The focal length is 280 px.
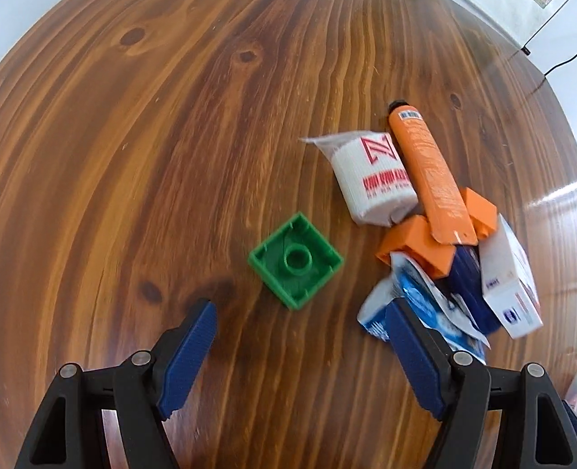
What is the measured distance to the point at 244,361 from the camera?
0.121m

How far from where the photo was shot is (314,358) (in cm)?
12.7

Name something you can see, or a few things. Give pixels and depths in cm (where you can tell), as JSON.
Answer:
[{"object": "blue-and-white sachet", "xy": [417, 311]}, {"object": "orange tube", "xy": [430, 172], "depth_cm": 14.0}, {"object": "wooden table", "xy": [169, 131], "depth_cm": 14.4}, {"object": "green building block", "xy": [296, 262], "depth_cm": 12.4}, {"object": "white medicine box", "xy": [511, 284], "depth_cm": 10.7}]

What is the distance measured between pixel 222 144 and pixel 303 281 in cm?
8.8

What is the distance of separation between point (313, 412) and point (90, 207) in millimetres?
159

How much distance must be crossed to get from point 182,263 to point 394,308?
0.097 metres

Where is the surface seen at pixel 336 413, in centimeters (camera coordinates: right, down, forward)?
(2.4, 9.3, 12.1)

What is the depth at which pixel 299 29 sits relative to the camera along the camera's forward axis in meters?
0.192

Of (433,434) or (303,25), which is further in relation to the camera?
(303,25)

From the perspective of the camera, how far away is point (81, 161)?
0.128m

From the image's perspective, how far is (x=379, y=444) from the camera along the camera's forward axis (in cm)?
11.9

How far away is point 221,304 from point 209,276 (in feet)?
0.047

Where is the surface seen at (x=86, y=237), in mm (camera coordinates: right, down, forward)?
(-108, 2, 119)

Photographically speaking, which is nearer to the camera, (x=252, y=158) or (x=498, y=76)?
(x=252, y=158)

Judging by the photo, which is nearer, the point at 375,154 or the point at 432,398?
the point at 432,398

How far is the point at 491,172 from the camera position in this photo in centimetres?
19.3

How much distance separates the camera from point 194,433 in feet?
0.345

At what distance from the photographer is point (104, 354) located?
10.7 cm
